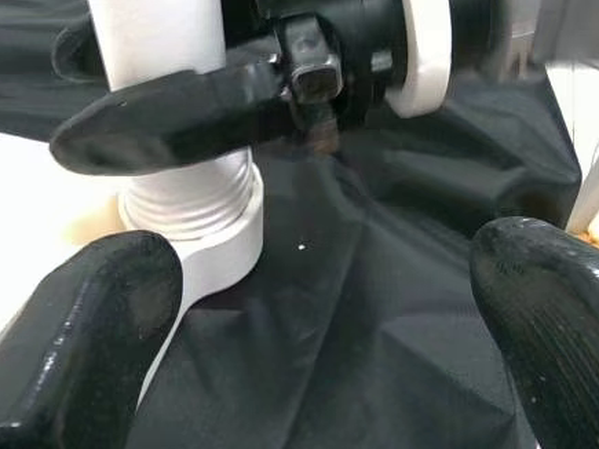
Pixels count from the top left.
What's the camera-distance offset of point (245, 245) beyond point (98, 313)?
A. 22 cm
B. 16 cm
C. 11 cm
D. 7 cm
B.
What's the camera-distance offset of point (408, 317) beyond point (276, 112)?
A. 8 cm
B. 15 cm
C. 4 cm
A.
What's the camera-distance offset of point (130, 81) beyond point (106, 411)?
A. 8 cm
B. 25 cm
C. 14 cm
A.
